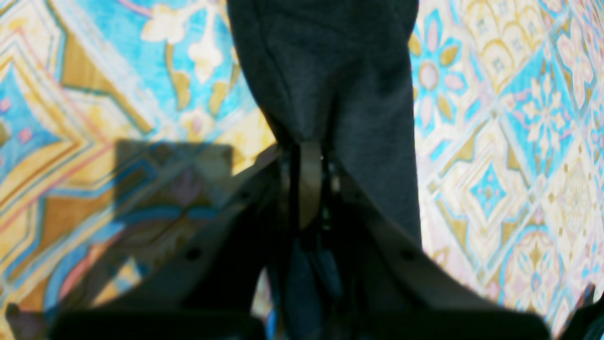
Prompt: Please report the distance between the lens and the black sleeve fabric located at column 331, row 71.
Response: Roughly 118 millimeters.

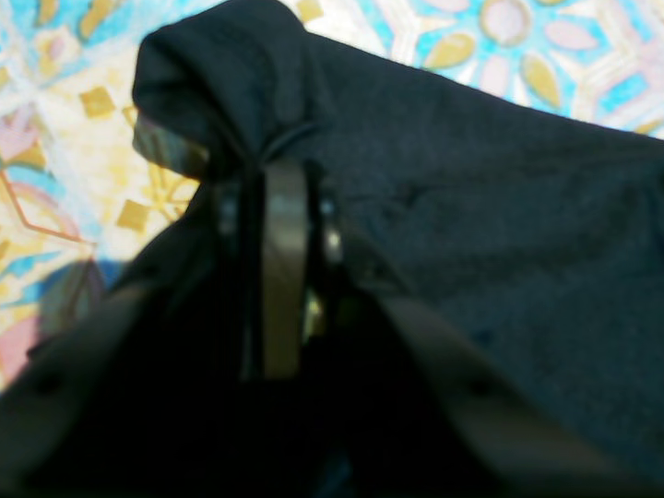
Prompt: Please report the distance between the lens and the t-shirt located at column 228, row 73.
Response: Roughly 114 millimeters.

